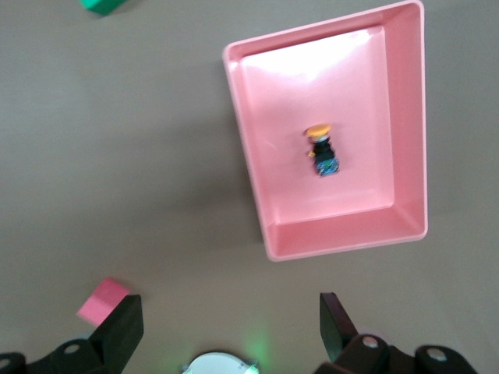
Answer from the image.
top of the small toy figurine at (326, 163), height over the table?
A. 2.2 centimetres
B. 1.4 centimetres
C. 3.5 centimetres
C.
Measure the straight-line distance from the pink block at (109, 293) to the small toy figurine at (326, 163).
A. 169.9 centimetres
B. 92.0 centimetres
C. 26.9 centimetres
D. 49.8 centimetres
D.
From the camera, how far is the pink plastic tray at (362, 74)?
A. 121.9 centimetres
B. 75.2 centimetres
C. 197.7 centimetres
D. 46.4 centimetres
D.
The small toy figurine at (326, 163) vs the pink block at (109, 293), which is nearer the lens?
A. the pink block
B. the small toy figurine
B.
